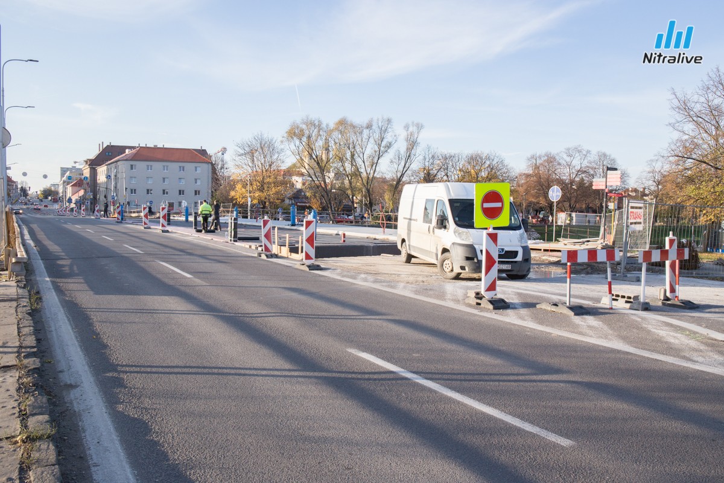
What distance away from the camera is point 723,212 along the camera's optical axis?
1814cm

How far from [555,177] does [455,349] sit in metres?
77.3

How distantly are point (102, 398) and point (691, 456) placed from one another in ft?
15.2

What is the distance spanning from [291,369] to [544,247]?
17.8 meters

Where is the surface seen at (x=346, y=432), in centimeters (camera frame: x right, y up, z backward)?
(-12, -144, -422)

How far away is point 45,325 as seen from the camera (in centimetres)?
743

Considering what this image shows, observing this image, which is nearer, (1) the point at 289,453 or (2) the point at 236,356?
(1) the point at 289,453

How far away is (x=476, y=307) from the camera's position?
9.64 meters

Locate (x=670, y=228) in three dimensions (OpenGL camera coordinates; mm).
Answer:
(9516, 401, -17297)

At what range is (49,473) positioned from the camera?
11.1ft

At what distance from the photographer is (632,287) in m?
12.6

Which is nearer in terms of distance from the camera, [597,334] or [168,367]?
[168,367]

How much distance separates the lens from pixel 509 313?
9.21 meters

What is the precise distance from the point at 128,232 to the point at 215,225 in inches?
174

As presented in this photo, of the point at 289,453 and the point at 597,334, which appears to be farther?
the point at 597,334

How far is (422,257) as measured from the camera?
15219mm

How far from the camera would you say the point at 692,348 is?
23.5 ft

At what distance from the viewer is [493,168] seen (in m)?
70.8

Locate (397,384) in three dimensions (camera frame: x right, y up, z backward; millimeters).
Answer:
(341, -1363, -5324)

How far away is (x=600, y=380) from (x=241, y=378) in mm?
3597

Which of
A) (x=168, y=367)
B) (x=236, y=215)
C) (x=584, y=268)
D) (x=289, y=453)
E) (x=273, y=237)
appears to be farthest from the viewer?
(x=236, y=215)

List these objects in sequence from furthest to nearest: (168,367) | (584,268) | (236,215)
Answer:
(236,215) → (584,268) → (168,367)

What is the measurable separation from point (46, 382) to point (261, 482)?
2.87 meters
